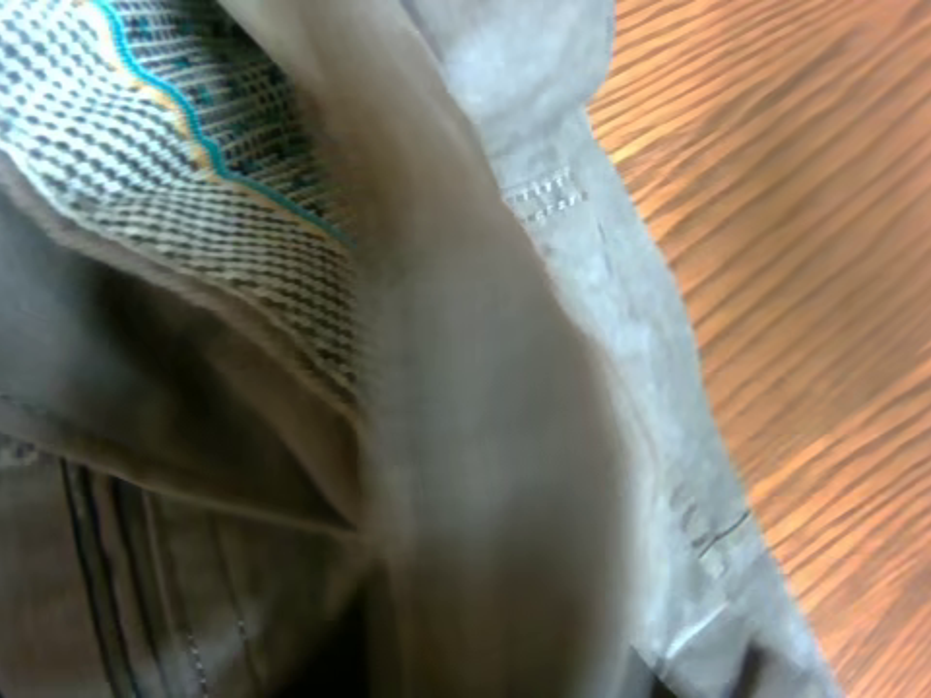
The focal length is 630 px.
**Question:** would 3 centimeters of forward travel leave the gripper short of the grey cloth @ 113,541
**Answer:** Yes

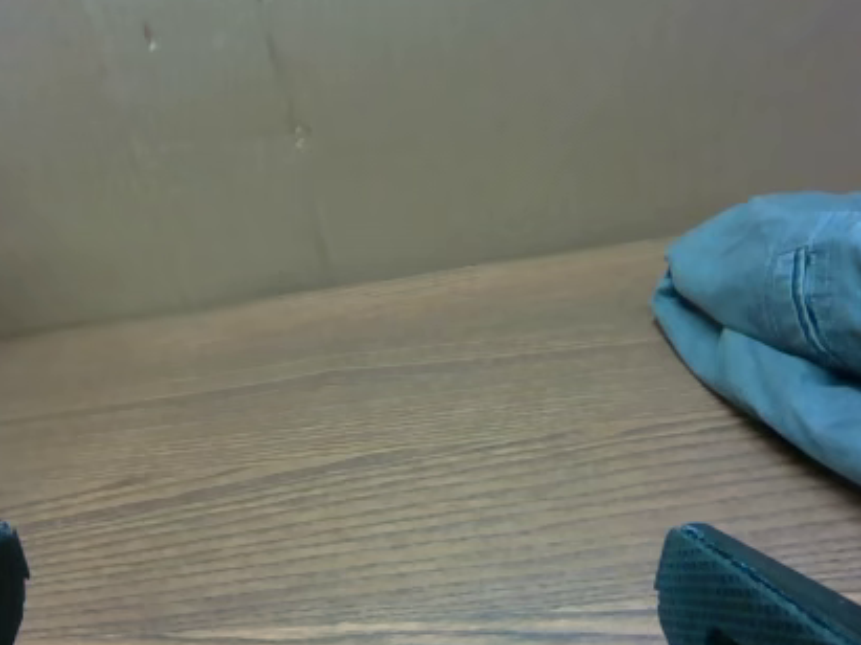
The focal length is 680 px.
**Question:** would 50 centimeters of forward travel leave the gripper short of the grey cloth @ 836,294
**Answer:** No

